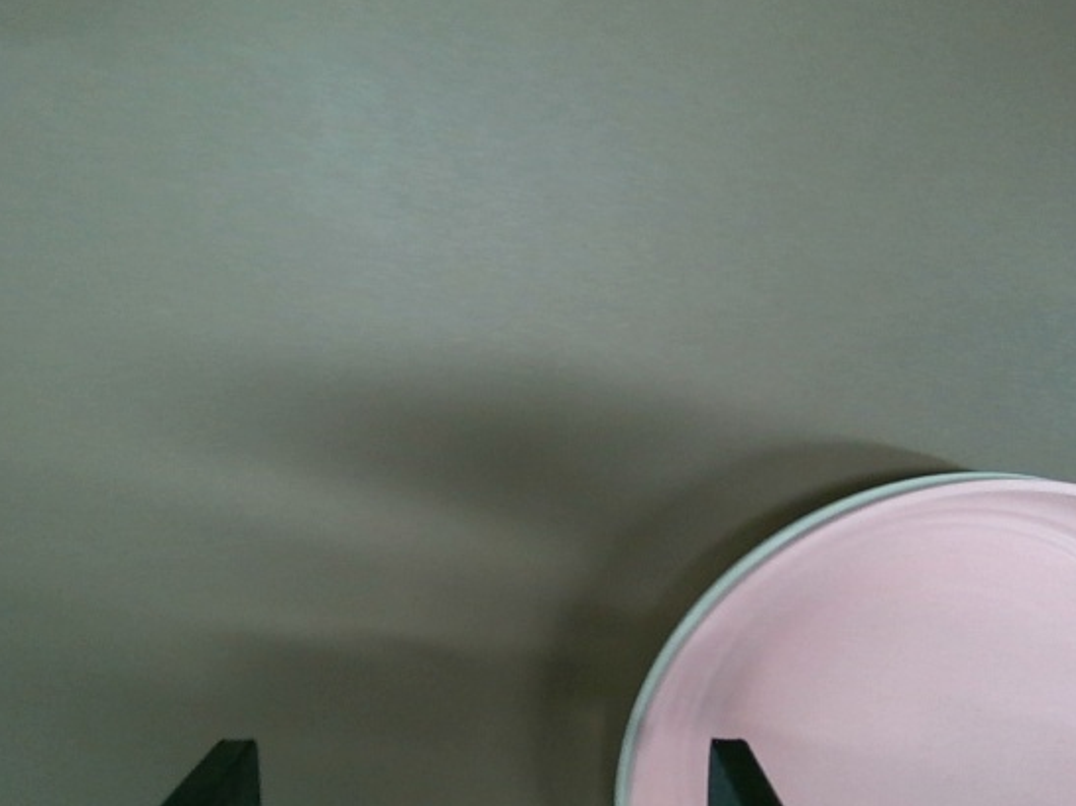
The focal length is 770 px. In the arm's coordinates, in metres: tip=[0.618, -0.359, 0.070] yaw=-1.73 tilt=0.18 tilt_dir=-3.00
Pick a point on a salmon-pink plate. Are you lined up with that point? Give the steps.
Salmon-pink plate: pixel (931, 657)
Where the gripper would land: (486, 613)
Offset right in the picture ≈ 0.134 m
Offset up in the picture ≈ -0.016 m
Picture right, in the arm's axes = (cos(yaw), sin(yaw)) = (cos(-1.73), sin(-1.73)) = (-0.159, -0.987)
Picture up, in the arm's axes = (-sin(yaw), cos(yaw)) = (0.987, -0.159)
Move = offset right × picture right + offset up × picture up = 0.134 × (-0.159, -0.987) + (-0.016) × (0.987, -0.159) = (-0.037, -0.130) m
Target = tip + move = (0.618, -0.359) + (-0.037, -0.130) = (0.581, -0.489) m
Distance to move = √((-0.037)² + (-0.130)²) = 0.135 m
Lined up (within 0.02 m)? 0.135 ≥ 0.02, so no
